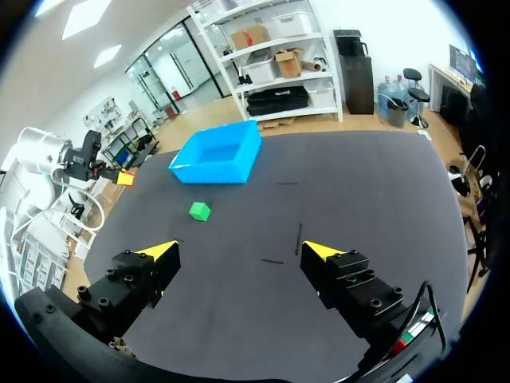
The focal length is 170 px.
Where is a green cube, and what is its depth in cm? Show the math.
Pixel: (199, 211)
Edges: (196, 220), (204, 202)
Size in the image = √((204 − 196)² + (220 − 202)²) = 20 px
Actual size ≈ 4.3 cm
Depth = focal length × actual size ÷ size in the image = 170 × 4.3 ÷ 20 = 36.5 cm
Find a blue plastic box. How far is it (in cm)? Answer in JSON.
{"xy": [218, 155], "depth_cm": 51.3}
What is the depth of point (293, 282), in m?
0.217
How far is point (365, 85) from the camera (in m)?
1.188
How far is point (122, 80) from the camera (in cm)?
315.8
